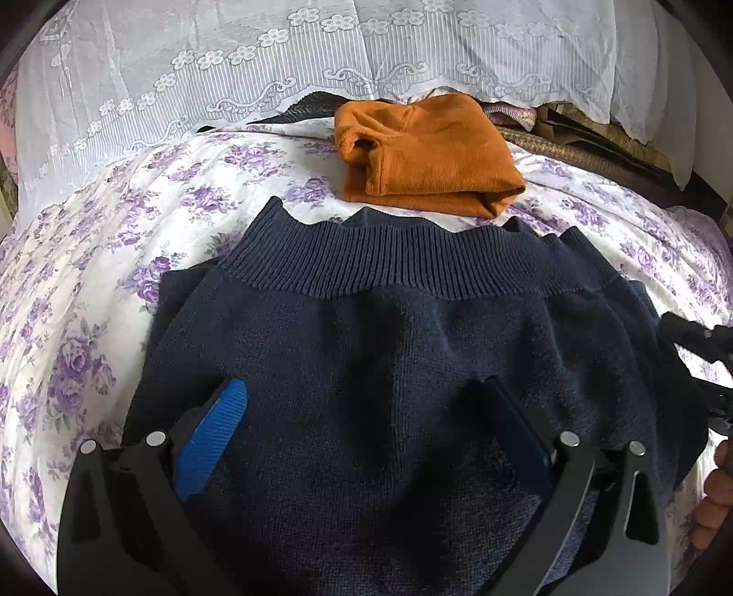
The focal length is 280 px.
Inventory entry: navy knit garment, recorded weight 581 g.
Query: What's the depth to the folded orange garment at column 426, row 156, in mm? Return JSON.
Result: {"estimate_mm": 207}
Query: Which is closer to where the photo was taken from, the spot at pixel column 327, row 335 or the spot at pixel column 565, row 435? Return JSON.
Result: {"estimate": "spot at pixel column 565, row 435"}
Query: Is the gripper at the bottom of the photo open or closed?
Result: It is open.
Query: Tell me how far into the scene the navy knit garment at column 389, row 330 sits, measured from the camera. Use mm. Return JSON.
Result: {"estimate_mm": 123}
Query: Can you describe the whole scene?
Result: A dark navy knit garment lies on a white sheet with purple flowers, with an orange garment resting beyond it. White lacy fabric hangs across the back. Black gripper fingers reach in from the bottom, and another dark device and part of a hand show at the right edge.
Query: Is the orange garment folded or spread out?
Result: The orange garment is folded into a compact bundle.
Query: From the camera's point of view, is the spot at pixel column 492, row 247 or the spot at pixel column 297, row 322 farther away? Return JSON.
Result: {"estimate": "spot at pixel column 492, row 247"}
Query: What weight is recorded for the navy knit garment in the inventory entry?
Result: The recorded weight is 581 g.
